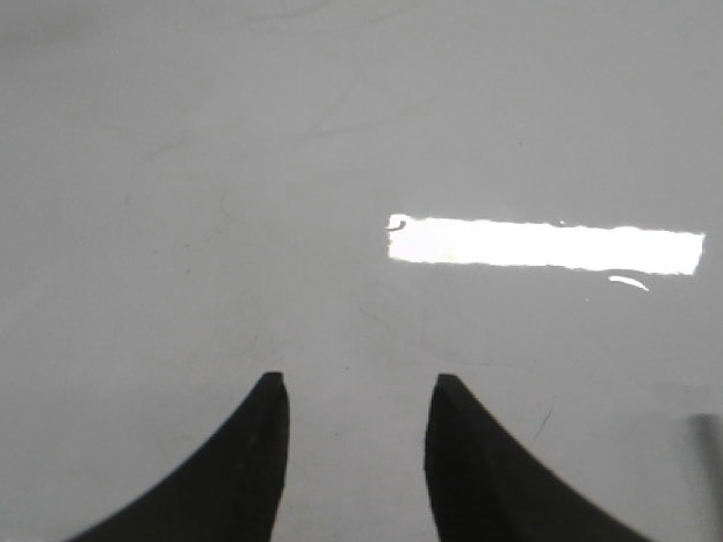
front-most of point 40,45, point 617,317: point 617,317
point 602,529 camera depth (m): 0.069
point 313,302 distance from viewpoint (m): 0.282
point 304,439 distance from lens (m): 0.260
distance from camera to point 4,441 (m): 0.259
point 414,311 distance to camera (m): 0.281
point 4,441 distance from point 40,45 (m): 0.224
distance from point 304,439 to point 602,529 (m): 0.204
